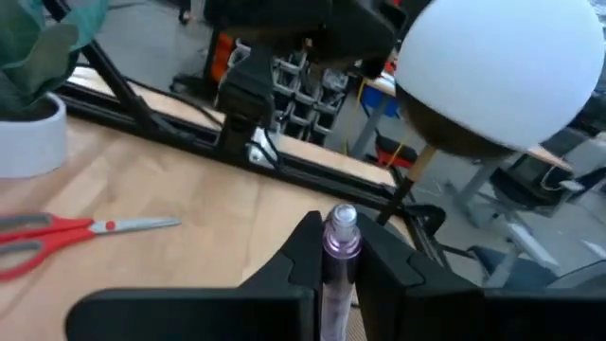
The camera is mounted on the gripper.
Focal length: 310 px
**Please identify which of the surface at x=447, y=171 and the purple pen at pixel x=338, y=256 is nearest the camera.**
The purple pen at pixel x=338, y=256 is closer.

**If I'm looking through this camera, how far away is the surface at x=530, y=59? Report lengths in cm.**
Estimated at 28.1cm.

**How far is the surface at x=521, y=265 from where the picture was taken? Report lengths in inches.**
Its depth is about 54.2in.

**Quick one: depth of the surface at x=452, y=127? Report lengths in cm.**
Its depth is about 31.8cm.

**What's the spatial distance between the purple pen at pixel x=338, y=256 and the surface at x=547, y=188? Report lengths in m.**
Around 3.252m.

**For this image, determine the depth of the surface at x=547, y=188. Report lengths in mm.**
2591mm, roughly.

